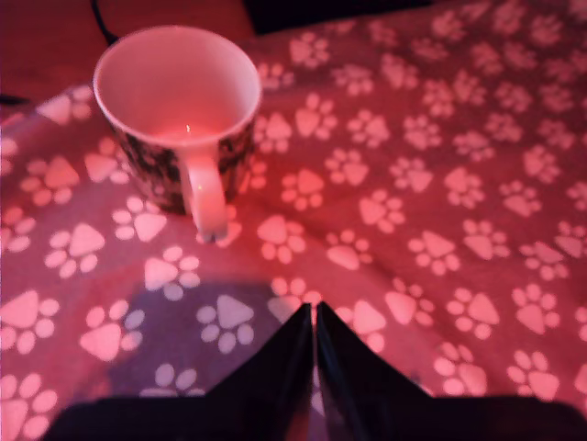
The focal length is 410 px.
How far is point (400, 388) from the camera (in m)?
0.08
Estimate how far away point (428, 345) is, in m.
0.24
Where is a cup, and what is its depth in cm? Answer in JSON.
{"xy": [176, 102], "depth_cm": 26.3}
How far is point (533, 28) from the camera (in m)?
0.41
